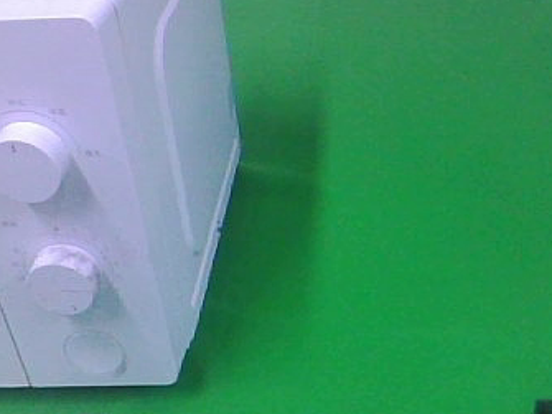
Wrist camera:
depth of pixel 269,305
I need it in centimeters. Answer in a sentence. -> The estimated depth of pixel 269,305 from the camera is 57.3 centimetres.
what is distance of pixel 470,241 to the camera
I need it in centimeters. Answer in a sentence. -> Pixel 470,241 sits 61.0 centimetres from the camera.
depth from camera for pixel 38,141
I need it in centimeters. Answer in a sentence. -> The camera sees pixel 38,141 at a depth of 39.5 centimetres.
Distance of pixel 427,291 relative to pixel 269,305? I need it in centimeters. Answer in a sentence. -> The vector from pixel 269,305 to pixel 427,291 has a length of 11.2 centimetres.
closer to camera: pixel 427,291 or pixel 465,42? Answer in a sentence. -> When pixel 427,291 and pixel 465,42 are compared by distance to the camera, the closer is pixel 427,291.
